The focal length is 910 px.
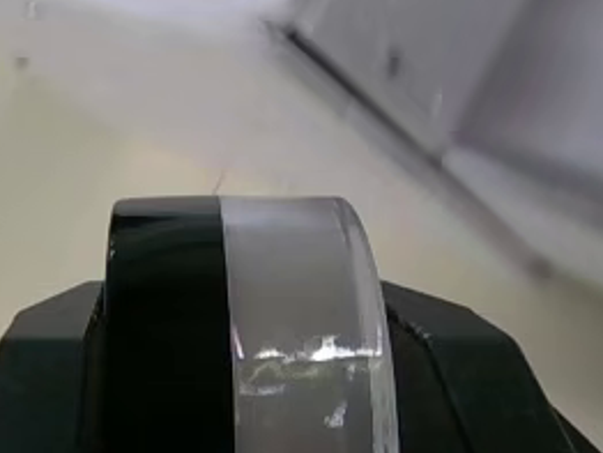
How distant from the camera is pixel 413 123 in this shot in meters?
0.189

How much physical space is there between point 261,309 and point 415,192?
5.00 inches

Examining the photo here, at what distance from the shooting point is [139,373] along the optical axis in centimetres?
7.3

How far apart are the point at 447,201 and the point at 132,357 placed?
0.138m

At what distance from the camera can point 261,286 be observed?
3.12 inches

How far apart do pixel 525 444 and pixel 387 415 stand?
0.42 inches

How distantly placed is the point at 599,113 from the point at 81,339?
20.1 cm

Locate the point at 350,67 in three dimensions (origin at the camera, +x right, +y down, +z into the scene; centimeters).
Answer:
(0.9, -3.0, 17.4)

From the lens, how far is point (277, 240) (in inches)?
3.30

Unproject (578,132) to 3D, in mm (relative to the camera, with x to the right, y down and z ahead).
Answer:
(71, -24, 249)

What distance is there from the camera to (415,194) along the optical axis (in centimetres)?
20.3

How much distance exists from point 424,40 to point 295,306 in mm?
118

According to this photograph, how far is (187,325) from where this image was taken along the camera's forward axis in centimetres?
7.6

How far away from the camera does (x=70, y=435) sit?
6.6 cm

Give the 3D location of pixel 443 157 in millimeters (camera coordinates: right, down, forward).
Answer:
(29, -14, 198)

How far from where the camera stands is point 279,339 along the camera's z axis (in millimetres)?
76

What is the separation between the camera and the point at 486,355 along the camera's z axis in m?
0.079

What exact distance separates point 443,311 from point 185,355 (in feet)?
0.085
